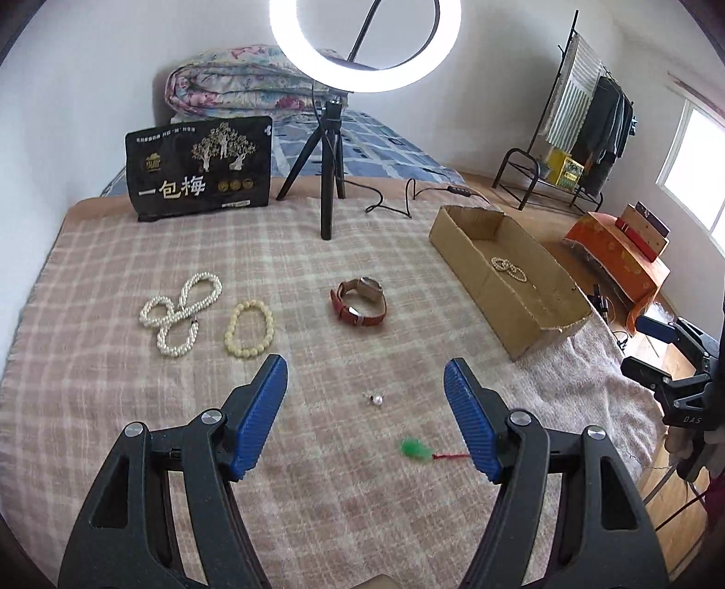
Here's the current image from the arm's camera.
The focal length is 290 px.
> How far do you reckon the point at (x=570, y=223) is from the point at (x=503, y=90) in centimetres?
124.7
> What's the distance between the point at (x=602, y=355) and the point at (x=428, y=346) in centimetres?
34.8
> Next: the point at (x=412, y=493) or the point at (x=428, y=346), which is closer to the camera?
point at (x=412, y=493)
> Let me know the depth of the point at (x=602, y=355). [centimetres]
35.4
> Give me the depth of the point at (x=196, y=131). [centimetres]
31.0
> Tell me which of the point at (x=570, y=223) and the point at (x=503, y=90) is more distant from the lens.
point at (x=570, y=223)
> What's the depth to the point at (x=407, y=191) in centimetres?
58.8
